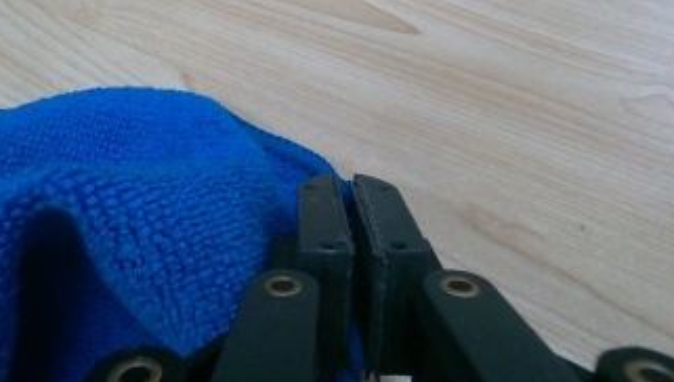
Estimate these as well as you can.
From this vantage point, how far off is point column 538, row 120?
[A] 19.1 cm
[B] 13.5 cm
B
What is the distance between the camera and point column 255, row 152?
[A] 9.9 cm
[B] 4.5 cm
A
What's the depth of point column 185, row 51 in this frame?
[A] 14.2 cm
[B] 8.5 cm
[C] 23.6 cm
A
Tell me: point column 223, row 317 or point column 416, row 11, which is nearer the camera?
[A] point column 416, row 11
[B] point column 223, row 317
B
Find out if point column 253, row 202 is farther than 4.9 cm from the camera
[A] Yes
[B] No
A
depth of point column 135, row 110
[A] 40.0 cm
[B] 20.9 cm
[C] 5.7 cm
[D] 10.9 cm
D
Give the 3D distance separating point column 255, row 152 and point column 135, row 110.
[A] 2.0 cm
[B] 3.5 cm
B
